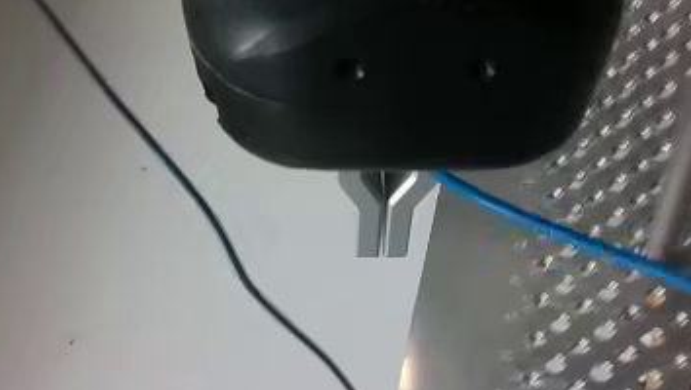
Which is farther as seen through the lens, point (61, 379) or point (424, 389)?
point (61, 379)

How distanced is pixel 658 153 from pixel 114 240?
1.143 feet

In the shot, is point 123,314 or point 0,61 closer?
point 123,314

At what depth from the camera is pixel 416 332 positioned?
12.19 inches

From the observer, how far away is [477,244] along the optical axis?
1.056 ft

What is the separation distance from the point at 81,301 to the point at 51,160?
0.445 ft

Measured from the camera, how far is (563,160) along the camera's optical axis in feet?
1.07

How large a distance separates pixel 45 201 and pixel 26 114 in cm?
10.4

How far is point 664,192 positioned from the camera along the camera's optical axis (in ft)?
0.99

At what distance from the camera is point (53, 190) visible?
1.509ft

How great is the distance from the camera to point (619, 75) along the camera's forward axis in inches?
13.41

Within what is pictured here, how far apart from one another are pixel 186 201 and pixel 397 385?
0.653 ft

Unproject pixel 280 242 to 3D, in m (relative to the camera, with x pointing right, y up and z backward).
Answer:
(-0.040, -0.030, -0.364)

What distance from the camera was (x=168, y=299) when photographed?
14.71 inches

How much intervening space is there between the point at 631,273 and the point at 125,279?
308 millimetres

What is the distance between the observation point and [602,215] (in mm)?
307

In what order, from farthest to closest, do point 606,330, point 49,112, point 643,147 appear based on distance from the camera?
1. point 49,112
2. point 643,147
3. point 606,330

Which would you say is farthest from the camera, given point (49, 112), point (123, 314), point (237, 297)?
point (49, 112)

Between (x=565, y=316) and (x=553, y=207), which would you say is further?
(x=553, y=207)

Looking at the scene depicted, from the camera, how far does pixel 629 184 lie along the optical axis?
1.018ft

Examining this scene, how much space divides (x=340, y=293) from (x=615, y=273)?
0.14m

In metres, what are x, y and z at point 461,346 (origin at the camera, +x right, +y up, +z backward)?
(0.059, -0.077, -0.299)

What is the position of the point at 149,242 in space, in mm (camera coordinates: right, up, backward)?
(-135, -33, -407)
